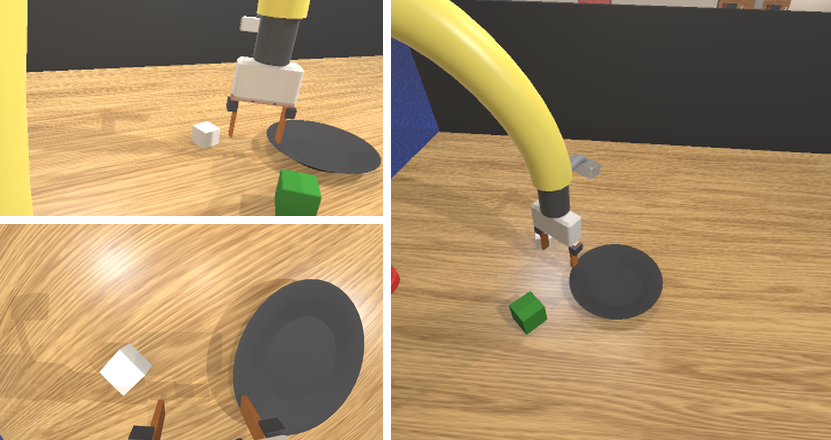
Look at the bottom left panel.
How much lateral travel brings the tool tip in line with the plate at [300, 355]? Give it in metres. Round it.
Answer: right by 0.11
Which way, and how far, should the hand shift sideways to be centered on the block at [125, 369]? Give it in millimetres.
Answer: left by 72
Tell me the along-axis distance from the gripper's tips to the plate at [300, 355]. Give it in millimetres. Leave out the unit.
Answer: 25
